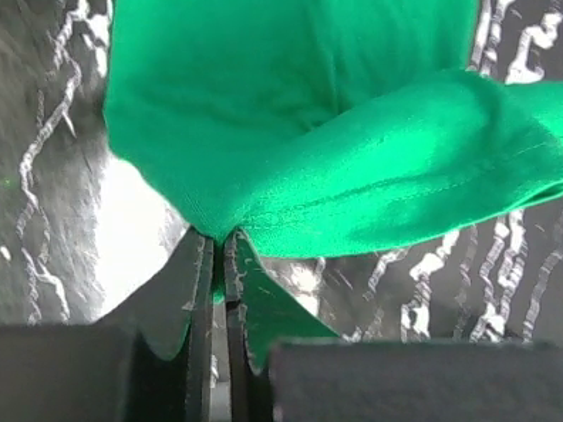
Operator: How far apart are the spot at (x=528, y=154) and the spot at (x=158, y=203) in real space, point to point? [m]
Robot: 0.177 metres.
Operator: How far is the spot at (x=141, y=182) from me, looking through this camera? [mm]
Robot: 281 millimetres.
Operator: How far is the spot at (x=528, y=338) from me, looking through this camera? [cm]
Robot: 43.8 centimetres.
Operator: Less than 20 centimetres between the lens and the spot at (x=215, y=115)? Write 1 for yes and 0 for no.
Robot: 0
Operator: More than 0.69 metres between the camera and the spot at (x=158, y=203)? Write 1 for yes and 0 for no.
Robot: 0
